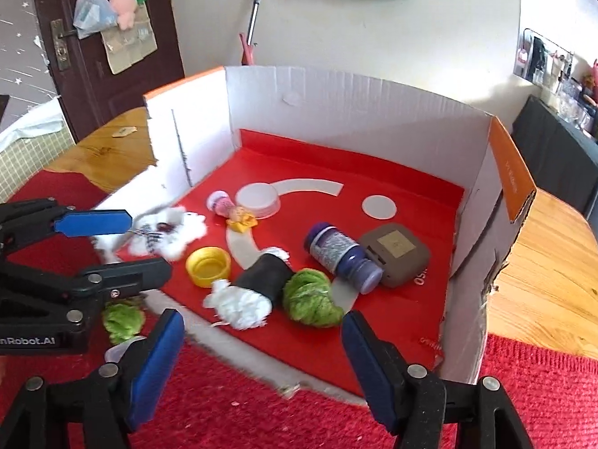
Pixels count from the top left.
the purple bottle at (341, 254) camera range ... 0.179 m
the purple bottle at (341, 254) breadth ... 0.026 m
